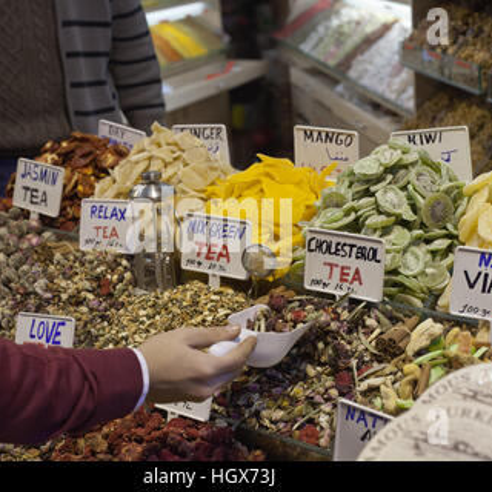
Depth reading at the white plastic scoop, in metres? Digits only.
Answer: 1.66
Depth reading at the metal canister, in metres? Digits only.
Answer: 2.02
Depth reading at the spot at pixel <243, 189>, in metres? Digits only.
Answer: 2.09
